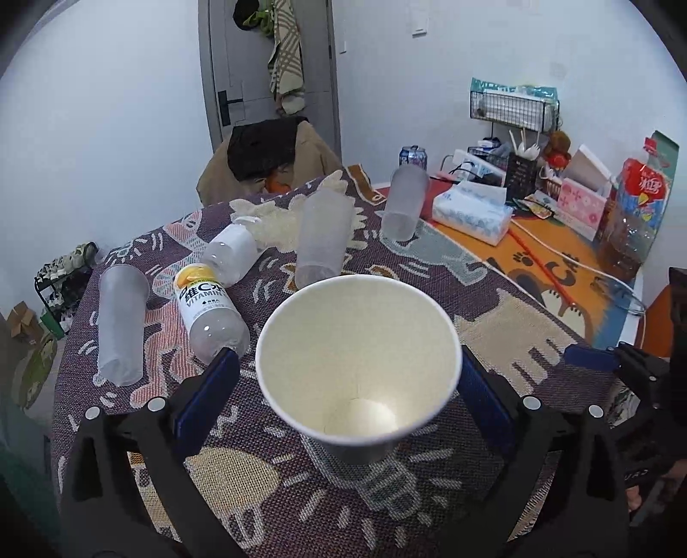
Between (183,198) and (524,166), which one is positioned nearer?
(524,166)

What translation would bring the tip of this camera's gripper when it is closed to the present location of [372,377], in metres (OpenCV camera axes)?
(0.019, 0.031, 0.031)

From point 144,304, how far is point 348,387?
30.0 centimetres

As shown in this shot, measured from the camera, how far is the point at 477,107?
612 millimetres

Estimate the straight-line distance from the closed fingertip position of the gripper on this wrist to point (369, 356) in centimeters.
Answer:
3.2

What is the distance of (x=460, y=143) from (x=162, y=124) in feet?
5.376

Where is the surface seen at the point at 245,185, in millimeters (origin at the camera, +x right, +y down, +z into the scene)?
(-391, -359, 963)

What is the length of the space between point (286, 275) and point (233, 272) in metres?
0.075

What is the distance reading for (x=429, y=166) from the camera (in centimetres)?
114.0

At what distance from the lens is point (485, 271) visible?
0.339 metres

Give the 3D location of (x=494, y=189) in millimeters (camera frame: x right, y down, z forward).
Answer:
(258, -147, 380)

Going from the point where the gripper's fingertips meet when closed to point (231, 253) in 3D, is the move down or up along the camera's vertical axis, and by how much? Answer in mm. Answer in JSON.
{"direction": "up", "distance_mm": 63}

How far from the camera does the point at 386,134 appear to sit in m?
1.320

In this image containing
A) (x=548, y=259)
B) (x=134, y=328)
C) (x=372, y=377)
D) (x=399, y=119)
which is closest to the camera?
(x=372, y=377)

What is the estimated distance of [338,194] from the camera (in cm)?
39.3

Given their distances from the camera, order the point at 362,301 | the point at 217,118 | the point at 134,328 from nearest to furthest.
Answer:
the point at 362,301
the point at 134,328
the point at 217,118

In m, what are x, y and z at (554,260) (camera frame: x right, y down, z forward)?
(0.390, -0.027, 0.373)

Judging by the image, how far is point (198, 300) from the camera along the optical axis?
0.240 m

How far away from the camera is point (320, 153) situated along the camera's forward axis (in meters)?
0.849

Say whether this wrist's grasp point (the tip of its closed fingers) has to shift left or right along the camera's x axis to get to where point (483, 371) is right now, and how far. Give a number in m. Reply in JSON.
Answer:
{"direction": "right", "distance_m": 0.054}

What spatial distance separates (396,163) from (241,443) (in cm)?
143.4

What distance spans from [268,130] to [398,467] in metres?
1.058

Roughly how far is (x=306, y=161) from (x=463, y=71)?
0.731 meters

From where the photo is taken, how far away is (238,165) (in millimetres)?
914

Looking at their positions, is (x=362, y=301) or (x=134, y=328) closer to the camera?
(x=362, y=301)

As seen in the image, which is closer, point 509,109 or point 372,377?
point 372,377

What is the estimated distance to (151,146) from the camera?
1.162 meters
